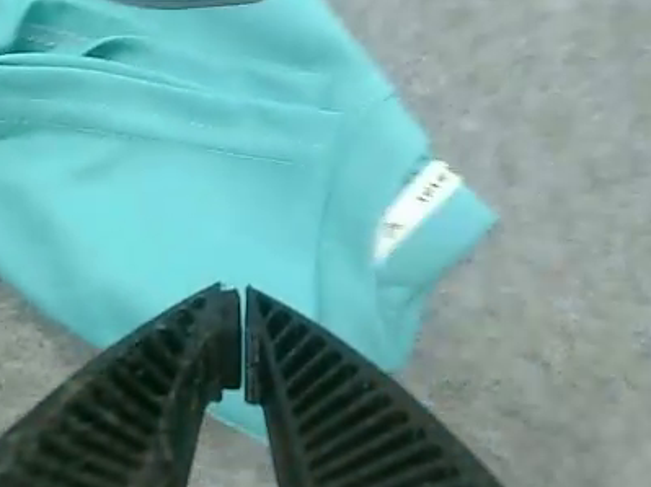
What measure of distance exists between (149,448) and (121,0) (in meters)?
0.152

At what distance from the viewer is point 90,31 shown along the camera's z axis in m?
0.204

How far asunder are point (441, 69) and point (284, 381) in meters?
0.169

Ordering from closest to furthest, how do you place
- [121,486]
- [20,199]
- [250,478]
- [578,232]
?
1. [121,486]
2. [20,199]
3. [250,478]
4. [578,232]

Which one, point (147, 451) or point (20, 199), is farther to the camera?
point (20, 199)

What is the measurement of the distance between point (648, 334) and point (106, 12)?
8.65 inches

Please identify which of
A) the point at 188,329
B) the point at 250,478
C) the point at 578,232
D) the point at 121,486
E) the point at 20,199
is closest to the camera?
the point at 121,486

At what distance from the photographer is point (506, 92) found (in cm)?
25.9

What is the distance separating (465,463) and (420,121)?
0.171m

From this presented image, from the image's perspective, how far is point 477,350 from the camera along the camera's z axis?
0.260m

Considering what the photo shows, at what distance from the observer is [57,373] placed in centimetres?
21.7

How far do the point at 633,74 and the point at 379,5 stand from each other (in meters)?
0.101

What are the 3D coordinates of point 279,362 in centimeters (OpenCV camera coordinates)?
(-0.7, 1.8, 11.3)

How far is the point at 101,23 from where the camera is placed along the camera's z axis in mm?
204

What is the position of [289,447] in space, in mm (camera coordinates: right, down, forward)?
(-5, 27, 98)

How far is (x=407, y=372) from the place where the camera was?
0.826ft

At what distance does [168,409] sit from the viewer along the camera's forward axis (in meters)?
0.100

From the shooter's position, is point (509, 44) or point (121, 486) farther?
point (509, 44)

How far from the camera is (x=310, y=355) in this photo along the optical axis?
0.116 m

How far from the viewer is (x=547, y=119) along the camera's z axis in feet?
0.869

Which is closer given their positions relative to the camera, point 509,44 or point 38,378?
point 38,378

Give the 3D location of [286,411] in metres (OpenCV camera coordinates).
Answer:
(-0.005, 0.023, 0.103)
